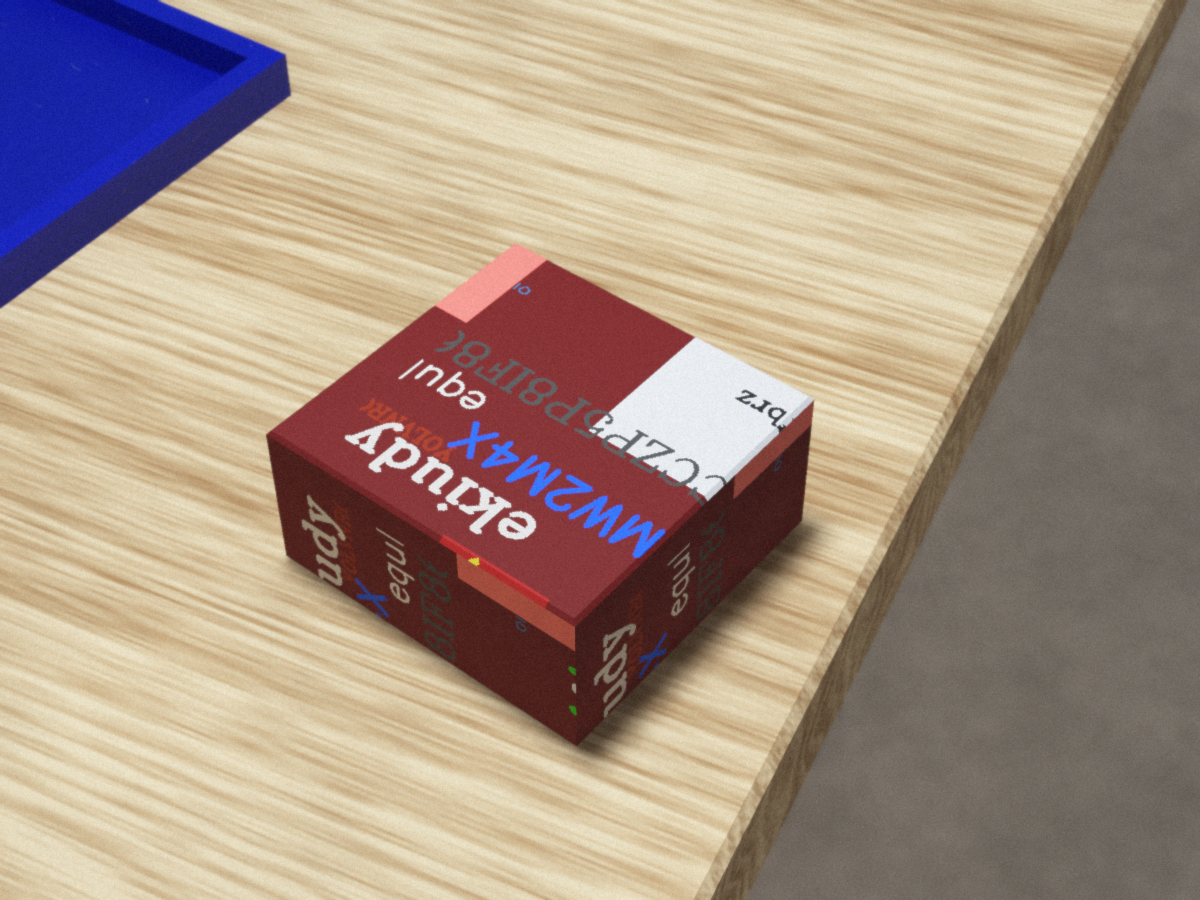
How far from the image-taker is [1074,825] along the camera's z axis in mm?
1235

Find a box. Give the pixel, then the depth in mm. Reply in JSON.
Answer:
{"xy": [543, 485], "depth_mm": 334}

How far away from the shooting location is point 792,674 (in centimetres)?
34.8

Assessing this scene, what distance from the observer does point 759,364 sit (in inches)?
15.88

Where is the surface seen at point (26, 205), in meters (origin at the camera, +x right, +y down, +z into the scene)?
(-0.125, -0.053, 0.435)

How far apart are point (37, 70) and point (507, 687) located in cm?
21.8

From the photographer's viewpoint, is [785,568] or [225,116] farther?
[225,116]

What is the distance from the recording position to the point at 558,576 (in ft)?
1.050

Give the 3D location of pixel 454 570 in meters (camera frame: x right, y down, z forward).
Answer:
(-0.024, 0.020, 0.328)

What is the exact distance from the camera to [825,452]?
386mm

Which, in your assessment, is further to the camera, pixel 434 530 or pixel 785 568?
pixel 785 568

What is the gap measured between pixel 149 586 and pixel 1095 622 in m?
1.075

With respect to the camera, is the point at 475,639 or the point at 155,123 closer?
the point at 475,639

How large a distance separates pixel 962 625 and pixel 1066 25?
0.896 metres

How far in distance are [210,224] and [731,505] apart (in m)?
0.154

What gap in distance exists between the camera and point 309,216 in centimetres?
43.7

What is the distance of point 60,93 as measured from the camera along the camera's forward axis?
46.5cm

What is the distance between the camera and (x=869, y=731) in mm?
1285
